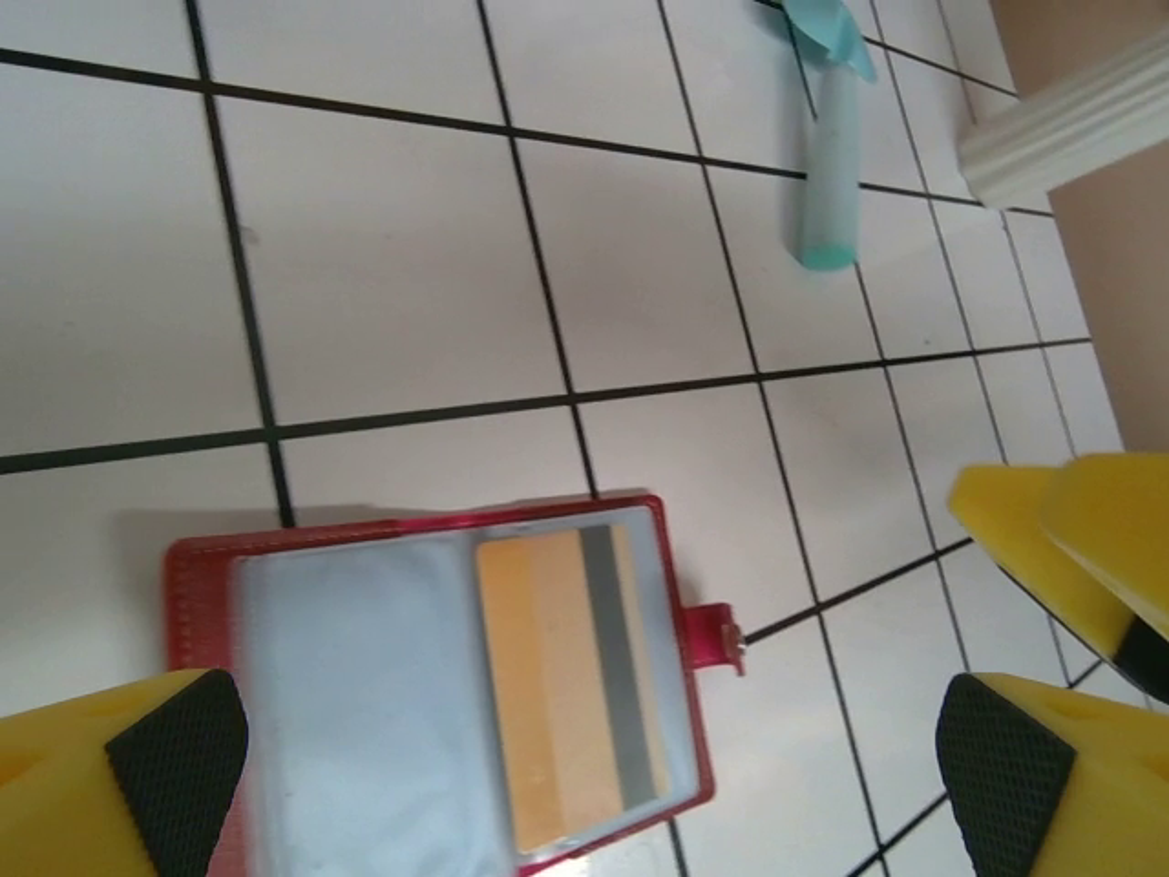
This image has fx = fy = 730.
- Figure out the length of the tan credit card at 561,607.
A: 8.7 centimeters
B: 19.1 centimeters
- A
